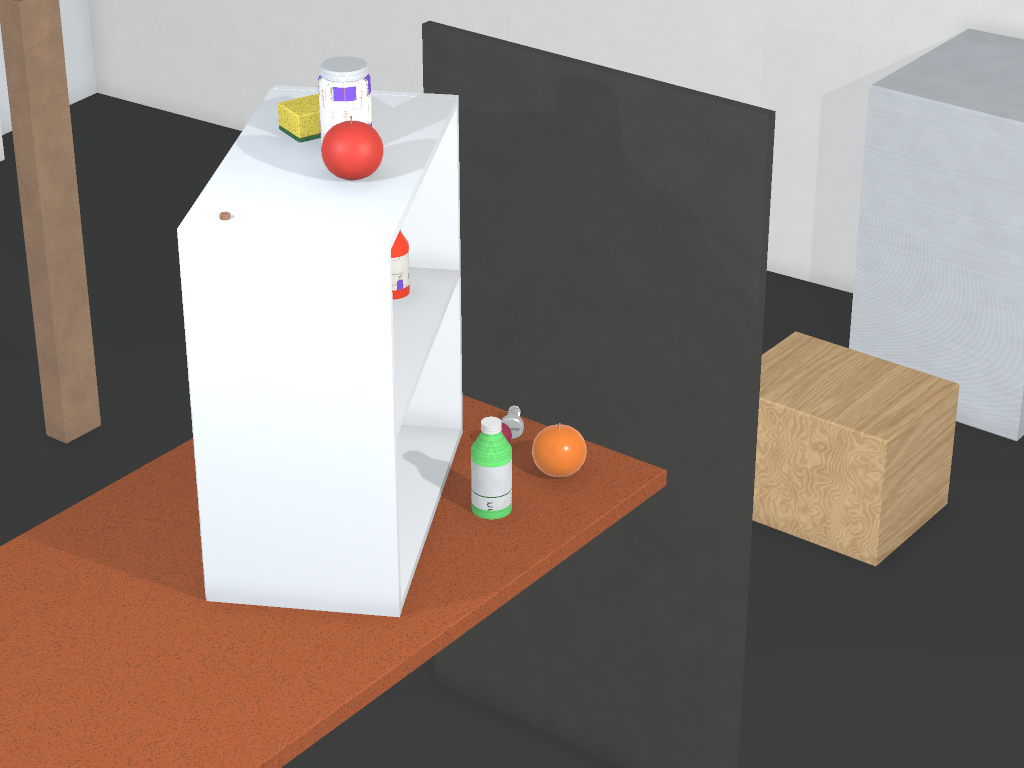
the bolt at pixel (514, 421) further from lens than the spot at (381, 386)
Answer: Yes.
Can you tell how far the spot at (502, 405) is from the camera, in feet? No need to be exact.
Answer: 13
Where along the depth axis is the jar at pixel (344, 92), counting from the camera, in feet? No need to be exact.
Answer: 10
